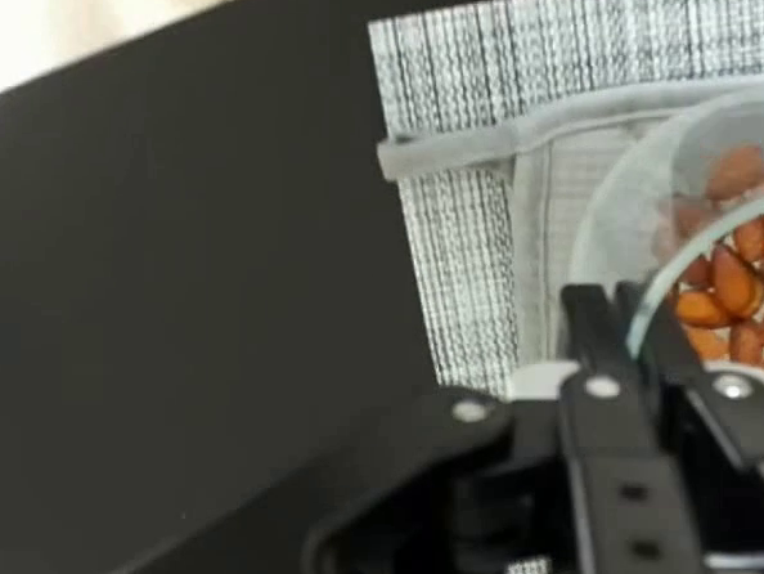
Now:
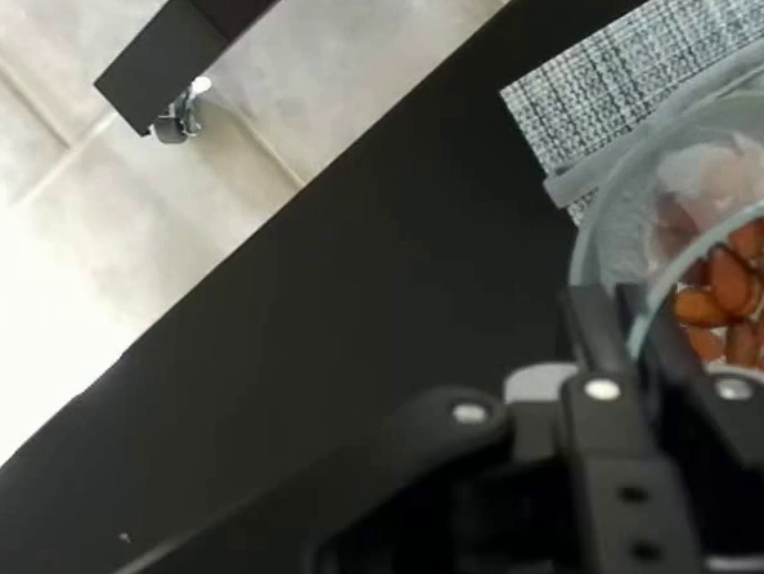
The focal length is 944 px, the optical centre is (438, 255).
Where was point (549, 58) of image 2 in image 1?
[436, 9]
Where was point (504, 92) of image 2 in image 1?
[374, 27]
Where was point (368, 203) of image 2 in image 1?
[183, 90]
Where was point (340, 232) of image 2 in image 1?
[142, 109]
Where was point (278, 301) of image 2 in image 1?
[51, 157]
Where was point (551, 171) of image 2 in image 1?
[393, 135]
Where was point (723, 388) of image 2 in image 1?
on the gripper
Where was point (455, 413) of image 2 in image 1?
on the gripper
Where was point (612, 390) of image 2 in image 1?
on the gripper
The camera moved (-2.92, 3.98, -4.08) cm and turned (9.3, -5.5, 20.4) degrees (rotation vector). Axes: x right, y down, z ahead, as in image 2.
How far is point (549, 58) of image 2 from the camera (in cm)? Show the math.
In image 1: (436, 9)
Lens distortion: small
Without the rotation = (436, 9) rotated by (-9.3, 5.5, -20.4) degrees = (467, 164)
Disparity in y = 164 - 58 = 106 px
Pixels from centre = 164 - 255 = -91 px
Depth = (focal length · move down - pixels from centre · move ahead) / disparity = (944 · 3.98 - (-91) · (-4.08)) / 106 = (3757.12 - 371.28) / 106 = 3385.84 / 106 = 31.9 cm
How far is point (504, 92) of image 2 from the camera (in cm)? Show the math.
In image 1: (374, 27)
Lens distortion: small
Without the rotation = (374, 27) rotated by (-9.3, 5.5, -20.4) degrees = (417, 202)
Disparity in y = 202 - 92 = 110 px
Pixels from centre = 202 - 255 = -53 px
Depth = (focal length · move down - pixels from centre · move ahead) / disparity = (944 · 3.98 - (-53) · (-4.08)) / 110 = (3757.12 - 216.24) / 110 = 3540.88 / 110 = 32.2 cm
